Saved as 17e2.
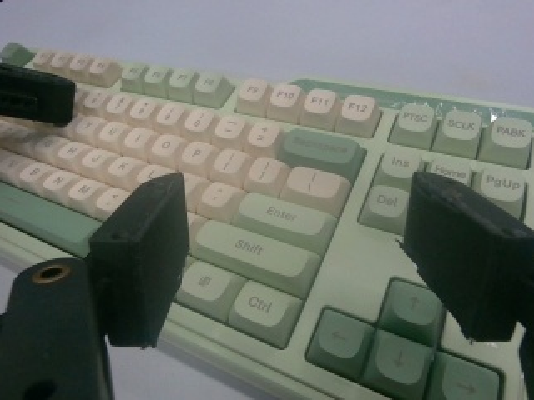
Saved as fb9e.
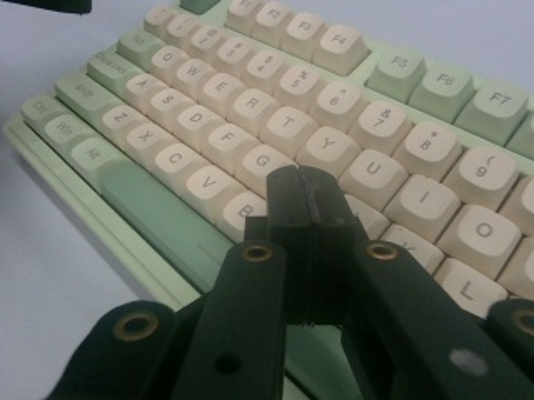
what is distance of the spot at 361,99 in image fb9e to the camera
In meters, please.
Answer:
Maybe 0.135 metres.
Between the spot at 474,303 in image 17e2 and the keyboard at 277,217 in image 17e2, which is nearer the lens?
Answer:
Closer: the spot at 474,303 in image 17e2
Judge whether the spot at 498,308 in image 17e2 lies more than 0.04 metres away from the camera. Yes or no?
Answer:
Yes.
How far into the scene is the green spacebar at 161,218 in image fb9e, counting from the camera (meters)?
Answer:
About 0.125 metres.
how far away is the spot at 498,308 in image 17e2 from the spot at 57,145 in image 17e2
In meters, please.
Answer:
That's roughly 0.214 metres.
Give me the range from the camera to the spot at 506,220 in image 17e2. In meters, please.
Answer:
It's 0.072 metres away.
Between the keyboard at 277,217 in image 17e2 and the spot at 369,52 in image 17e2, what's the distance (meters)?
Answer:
Somewhere around 0.180 metres.
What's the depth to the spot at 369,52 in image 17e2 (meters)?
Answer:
I'd estimate 0.266 metres.
